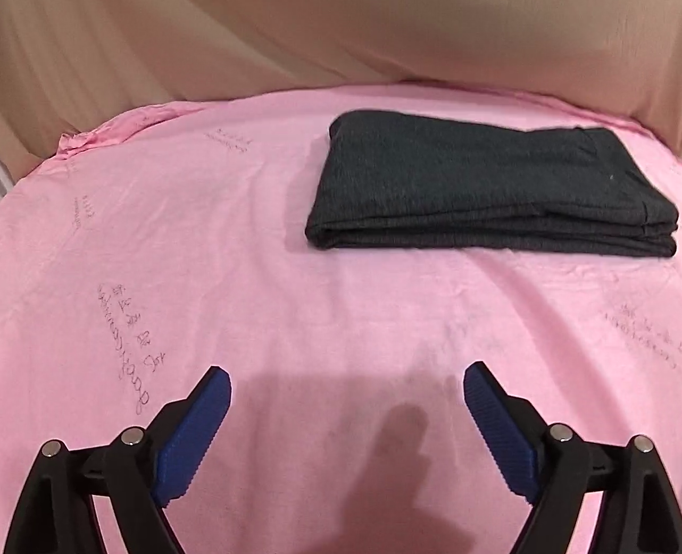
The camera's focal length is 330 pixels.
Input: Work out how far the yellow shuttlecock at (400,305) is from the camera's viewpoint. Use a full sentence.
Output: I can't tell, because I don't see any yellow shuttlecock.
Input: Between point (415,326) and the pink sheet at (294,313), what's the distance? Use a full sentence.
Output: The estimated distance from the pink sheet at (294,313) to point (415,326) is 0.060 meters.
